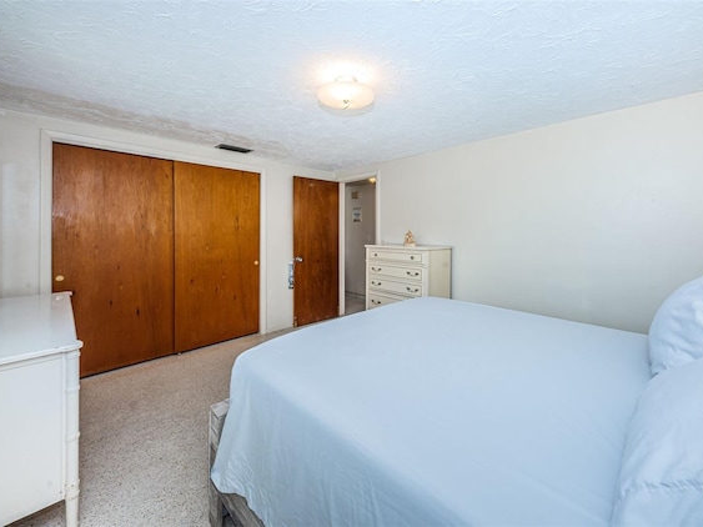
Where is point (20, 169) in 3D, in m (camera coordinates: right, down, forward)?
(-2.47, -0.71, 2.48)

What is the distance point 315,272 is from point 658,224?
3.51 metres

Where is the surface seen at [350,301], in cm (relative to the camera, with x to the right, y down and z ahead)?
(-1, 69, 577)

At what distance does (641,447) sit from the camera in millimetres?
618

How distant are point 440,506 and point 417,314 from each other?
1.40 metres

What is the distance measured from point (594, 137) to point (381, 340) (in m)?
2.33

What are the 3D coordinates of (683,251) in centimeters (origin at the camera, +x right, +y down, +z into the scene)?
(224, -8, 207)

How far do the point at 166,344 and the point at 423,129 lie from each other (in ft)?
10.5

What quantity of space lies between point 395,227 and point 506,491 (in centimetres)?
338

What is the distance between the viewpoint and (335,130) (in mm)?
2763

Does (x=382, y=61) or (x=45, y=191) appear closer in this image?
(x=382, y=61)

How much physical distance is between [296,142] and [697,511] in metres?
3.24

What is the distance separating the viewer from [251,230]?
12.5 ft

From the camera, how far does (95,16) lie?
140cm

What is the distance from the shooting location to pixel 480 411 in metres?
0.92

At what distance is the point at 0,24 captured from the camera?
4.78 feet

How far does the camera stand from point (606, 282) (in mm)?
2378

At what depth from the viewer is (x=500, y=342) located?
148cm

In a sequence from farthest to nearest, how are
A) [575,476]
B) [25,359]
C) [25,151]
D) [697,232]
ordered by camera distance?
1. [25,151]
2. [697,232]
3. [25,359]
4. [575,476]

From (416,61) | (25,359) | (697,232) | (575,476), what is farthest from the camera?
(697,232)

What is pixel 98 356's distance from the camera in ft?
9.45

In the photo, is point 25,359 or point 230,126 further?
point 230,126

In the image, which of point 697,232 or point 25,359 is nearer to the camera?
point 25,359
